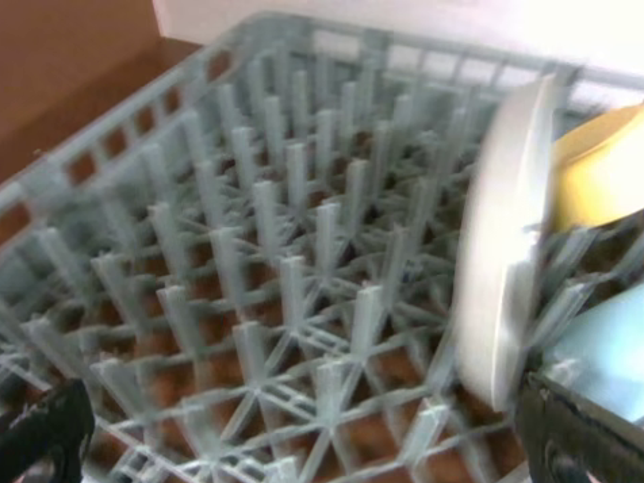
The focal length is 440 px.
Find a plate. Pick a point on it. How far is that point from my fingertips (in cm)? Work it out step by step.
Where the fingertips would meet: at (303, 400), depth ~ 9.5 cm
Plate: at (503, 230), depth ~ 18.8 cm
Forward = object depth - fingertip depth = 18.8 - 9.5 = 9.3 cm
Right of the fingertips ~ 8.5 cm
Down from the fingertips ~ -4.0 cm
Distance = sqrt(forward**2 + right**2 + down**2) = sqrt(9.3**2 + 8.5**2 + (-4.0)**2) = 13.2 cm
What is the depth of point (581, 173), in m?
0.326
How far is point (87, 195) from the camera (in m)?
0.388
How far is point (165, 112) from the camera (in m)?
0.453
